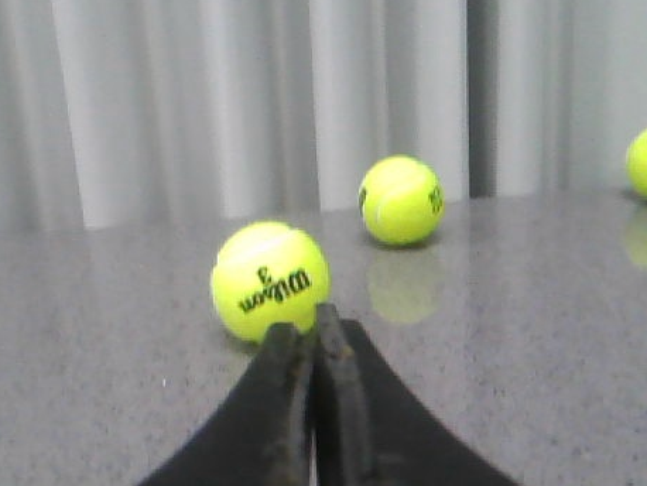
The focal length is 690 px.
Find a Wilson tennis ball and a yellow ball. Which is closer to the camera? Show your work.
Wilson tennis ball: pixel (401, 201), depth ≈ 52.6 cm
Yellow ball: pixel (270, 279), depth ≈ 37.3 cm
Compare the depths: 37.3 < 52.6
Closer: yellow ball
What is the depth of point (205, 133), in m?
0.673
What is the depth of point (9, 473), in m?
0.300
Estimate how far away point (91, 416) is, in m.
0.341
